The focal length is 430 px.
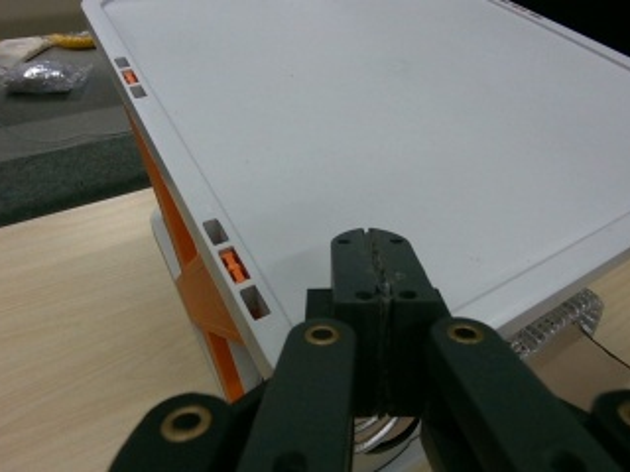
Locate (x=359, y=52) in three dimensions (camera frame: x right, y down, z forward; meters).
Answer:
(0.021, -0.088, 0.203)

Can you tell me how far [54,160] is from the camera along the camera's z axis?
1331mm

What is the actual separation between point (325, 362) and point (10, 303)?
0.314m

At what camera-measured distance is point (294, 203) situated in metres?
0.124

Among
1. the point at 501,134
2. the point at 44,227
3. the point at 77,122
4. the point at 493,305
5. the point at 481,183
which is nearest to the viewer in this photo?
the point at 493,305

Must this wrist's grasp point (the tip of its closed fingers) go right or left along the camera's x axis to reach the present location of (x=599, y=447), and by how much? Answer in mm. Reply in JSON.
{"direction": "right", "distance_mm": 17}

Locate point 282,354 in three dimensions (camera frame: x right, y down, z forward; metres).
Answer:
(-0.005, 0.018, 0.065)

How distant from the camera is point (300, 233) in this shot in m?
0.113

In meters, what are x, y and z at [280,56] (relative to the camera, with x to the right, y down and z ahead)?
(-0.016, -0.083, 0.196)

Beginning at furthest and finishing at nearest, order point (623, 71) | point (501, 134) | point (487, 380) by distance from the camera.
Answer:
point (623, 71), point (501, 134), point (487, 380)

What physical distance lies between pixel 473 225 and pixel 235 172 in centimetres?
7.4

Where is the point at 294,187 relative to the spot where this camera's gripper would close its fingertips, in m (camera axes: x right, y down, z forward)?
(-0.021, -0.021, 0.018)

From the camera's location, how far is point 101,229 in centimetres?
34.6

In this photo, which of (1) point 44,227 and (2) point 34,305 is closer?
(2) point 34,305

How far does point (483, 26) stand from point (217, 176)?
0.186 meters

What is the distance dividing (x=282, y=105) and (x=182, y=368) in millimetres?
185

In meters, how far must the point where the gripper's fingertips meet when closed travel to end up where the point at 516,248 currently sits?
0.040

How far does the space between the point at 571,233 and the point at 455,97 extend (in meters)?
0.088

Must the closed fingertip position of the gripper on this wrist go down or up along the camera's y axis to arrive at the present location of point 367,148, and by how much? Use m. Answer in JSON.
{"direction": "up", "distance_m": 0.039}

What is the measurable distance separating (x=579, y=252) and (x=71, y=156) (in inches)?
59.60

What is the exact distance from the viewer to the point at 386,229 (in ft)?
0.400

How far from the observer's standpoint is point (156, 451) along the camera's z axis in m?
0.052

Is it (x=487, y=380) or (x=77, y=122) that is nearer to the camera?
(x=487, y=380)

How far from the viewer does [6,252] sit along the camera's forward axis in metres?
0.324

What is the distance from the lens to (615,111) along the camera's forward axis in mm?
182

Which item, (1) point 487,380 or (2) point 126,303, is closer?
(1) point 487,380

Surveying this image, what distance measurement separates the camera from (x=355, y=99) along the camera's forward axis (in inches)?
6.95
